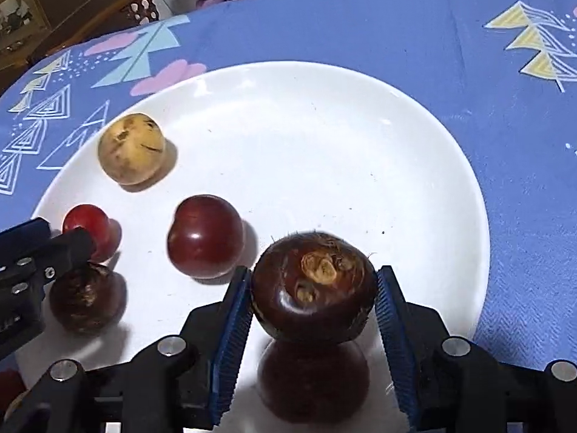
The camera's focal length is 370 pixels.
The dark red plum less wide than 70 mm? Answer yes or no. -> yes
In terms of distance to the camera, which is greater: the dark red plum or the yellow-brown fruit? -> the yellow-brown fruit
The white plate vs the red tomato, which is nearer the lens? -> the red tomato
